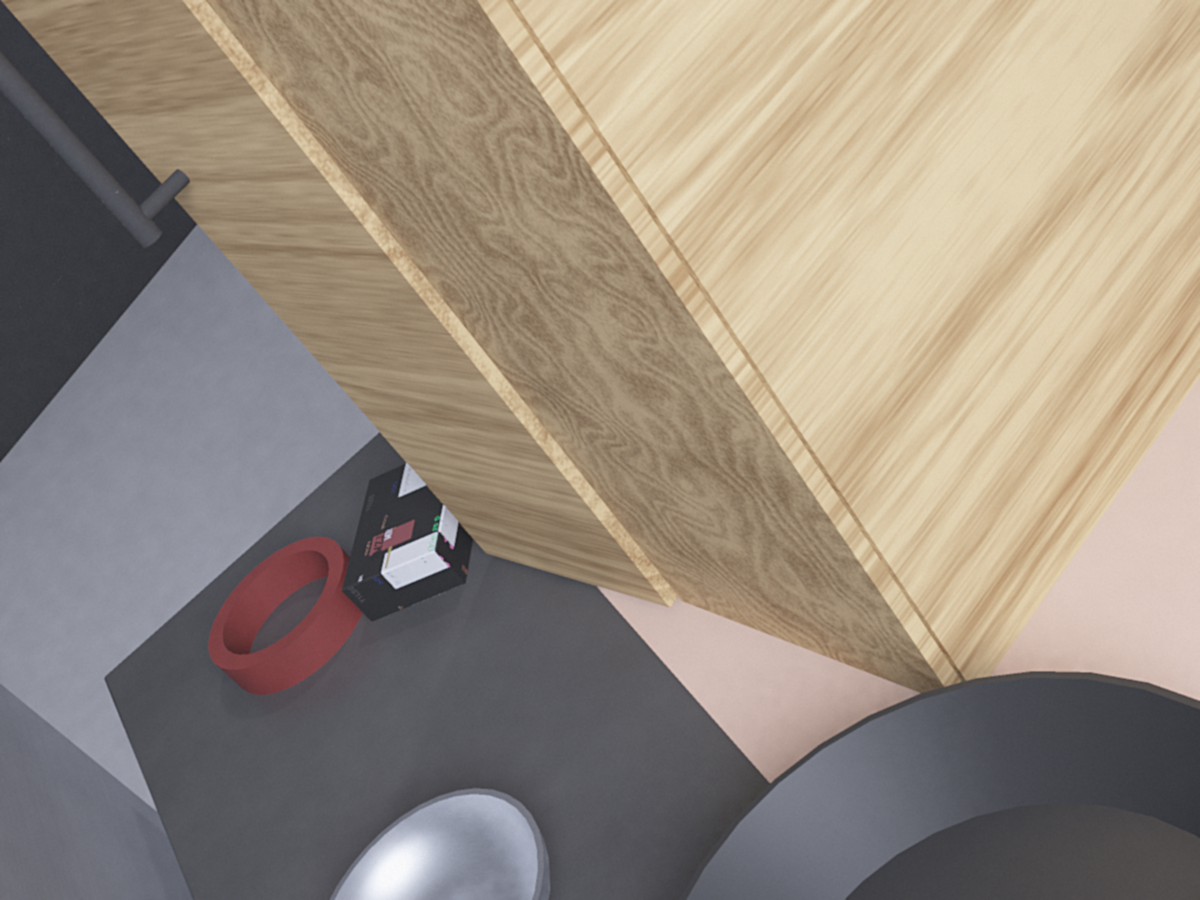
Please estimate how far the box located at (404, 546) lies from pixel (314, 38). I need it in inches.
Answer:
15.2 inches.
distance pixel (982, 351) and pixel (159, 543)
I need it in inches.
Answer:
100.8 inches.
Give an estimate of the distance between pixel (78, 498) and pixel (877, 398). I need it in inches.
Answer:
117.9 inches.
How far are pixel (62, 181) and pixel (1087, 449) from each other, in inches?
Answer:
142.5 inches.
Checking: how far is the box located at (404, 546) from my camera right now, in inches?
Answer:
33.8 inches.
